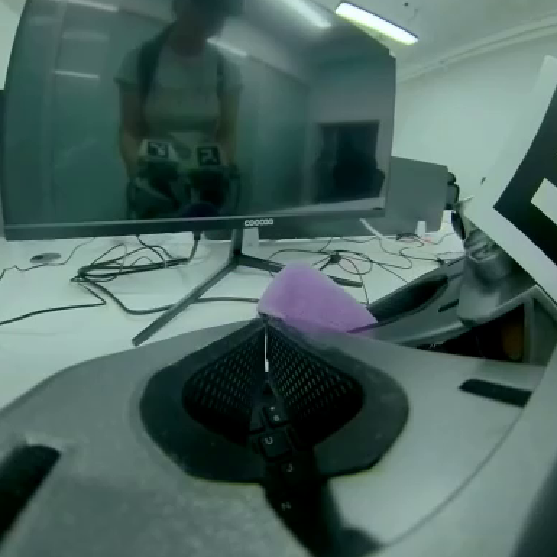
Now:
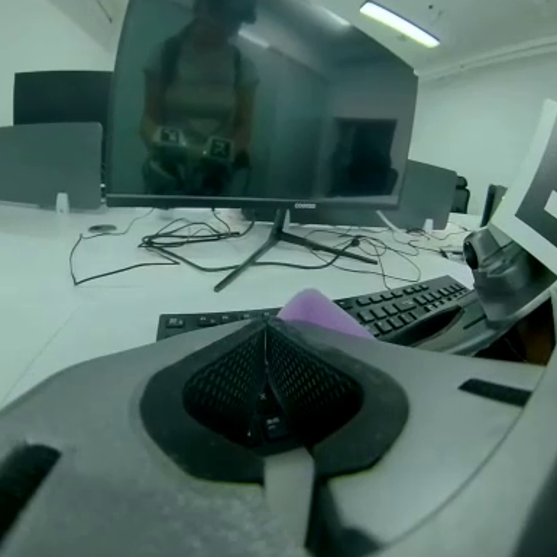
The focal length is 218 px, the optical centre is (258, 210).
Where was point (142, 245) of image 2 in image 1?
[75, 278]
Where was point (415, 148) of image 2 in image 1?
[398, 149]
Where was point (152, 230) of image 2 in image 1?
[90, 260]
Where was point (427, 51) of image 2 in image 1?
[406, 48]
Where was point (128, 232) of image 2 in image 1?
[68, 261]
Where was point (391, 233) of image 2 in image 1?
[378, 242]
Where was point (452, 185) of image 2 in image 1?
[443, 181]
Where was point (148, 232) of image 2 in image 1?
[86, 261]
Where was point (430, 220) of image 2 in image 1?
[422, 222]
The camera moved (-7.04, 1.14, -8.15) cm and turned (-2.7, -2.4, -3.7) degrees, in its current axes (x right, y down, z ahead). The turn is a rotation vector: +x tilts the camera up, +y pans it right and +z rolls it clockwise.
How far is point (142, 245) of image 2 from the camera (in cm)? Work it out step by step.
In image 1: (75, 278)
Lens distortion: too large to triangulate
Depth ≈ 39.0 cm
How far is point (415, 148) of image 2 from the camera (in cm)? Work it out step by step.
In image 1: (398, 149)
Lens distortion: too large to triangulate
Depth ≈ 325.2 cm
